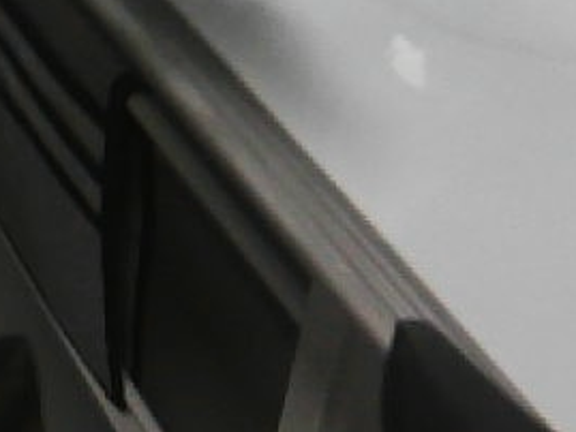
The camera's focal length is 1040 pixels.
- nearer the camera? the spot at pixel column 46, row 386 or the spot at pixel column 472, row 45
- The spot at pixel column 472, row 45.
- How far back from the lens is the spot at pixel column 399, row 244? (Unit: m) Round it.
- 0.25 m.
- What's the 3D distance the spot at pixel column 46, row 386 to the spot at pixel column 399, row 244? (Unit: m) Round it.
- 1.02 m.
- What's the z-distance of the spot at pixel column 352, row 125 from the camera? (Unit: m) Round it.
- 0.27 m.
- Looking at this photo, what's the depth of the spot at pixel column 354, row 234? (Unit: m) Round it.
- 0.26 m.
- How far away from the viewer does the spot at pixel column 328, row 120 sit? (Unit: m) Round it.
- 0.27 m.
